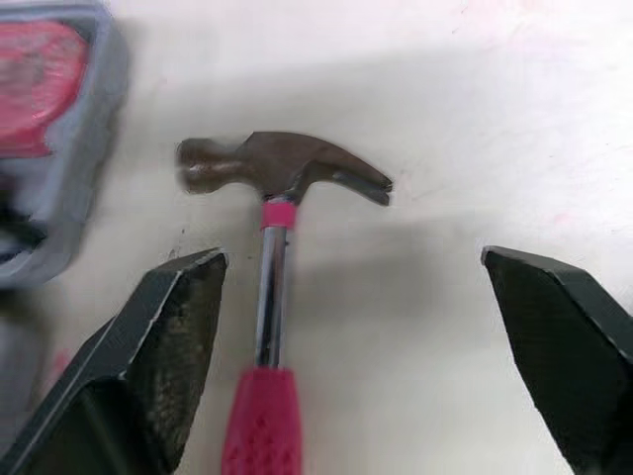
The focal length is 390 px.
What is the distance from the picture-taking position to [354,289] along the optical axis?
0.127m

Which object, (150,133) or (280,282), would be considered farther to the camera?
(150,133)

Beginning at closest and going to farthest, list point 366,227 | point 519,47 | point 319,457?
1. point 319,457
2. point 366,227
3. point 519,47

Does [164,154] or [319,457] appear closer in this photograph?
[319,457]

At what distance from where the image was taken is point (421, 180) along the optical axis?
0.140m

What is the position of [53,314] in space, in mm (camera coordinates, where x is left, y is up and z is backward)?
(90, -26, -130)

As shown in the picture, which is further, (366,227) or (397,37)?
(397,37)

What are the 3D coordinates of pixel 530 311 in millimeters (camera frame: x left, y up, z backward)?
(-45, -16, -81)

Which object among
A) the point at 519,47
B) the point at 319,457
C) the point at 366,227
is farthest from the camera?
the point at 519,47

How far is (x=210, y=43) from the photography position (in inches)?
6.78

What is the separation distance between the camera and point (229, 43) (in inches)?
6.76

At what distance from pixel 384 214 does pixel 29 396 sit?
5.07 inches

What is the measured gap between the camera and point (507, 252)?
0.096 meters

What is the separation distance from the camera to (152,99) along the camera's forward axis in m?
0.162

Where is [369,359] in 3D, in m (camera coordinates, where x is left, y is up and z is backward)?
(-0.016, -0.038, -0.118)

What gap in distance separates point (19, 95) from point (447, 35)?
0.177 metres

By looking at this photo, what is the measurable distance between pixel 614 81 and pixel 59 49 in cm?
22.4

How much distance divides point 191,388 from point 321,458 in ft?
0.182

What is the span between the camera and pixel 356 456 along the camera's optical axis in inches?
4.31

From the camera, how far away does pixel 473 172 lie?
0.140 m

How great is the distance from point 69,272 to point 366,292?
105 mm

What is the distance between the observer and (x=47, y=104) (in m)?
0.145
